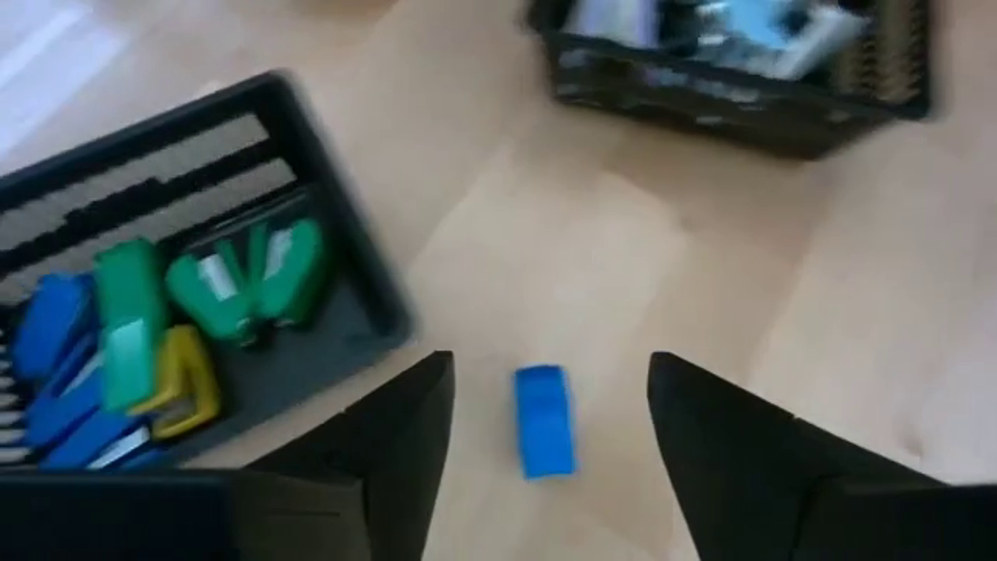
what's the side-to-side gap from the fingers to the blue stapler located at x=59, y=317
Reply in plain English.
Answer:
Something like 7 inches to the left.
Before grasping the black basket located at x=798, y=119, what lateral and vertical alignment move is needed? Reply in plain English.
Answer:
4 inches to the right and 2 inches up in the tool frame.
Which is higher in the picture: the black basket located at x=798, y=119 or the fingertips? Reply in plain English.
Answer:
The black basket located at x=798, y=119 is higher in the picture.
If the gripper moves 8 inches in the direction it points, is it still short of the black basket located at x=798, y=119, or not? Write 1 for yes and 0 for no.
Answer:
0
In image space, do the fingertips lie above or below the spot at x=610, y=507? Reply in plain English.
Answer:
In the photo, the fingertips are above the spot at x=610, y=507.
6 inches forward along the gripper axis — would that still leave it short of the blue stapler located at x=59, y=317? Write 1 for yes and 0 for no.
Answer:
0
